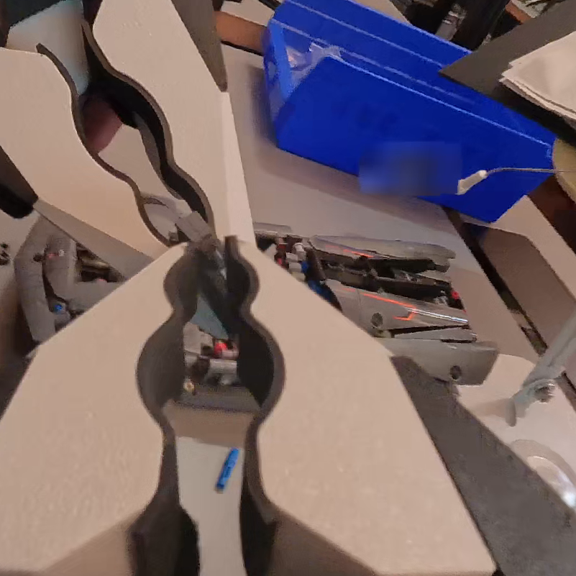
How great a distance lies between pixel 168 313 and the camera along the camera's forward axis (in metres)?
0.103

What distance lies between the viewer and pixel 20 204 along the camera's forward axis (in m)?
0.171

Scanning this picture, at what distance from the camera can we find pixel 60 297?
0.273 meters

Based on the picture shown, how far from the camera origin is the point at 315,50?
65.8 centimetres

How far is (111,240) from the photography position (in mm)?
152

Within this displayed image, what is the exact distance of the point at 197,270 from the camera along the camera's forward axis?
0.128m
